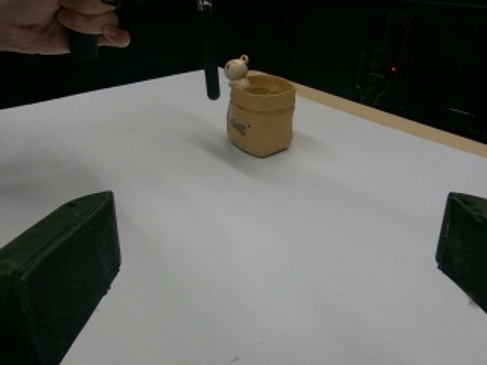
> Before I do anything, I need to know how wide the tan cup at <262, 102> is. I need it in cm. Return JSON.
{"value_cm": 7.2}
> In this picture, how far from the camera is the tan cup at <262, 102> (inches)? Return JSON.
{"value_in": 13.9}
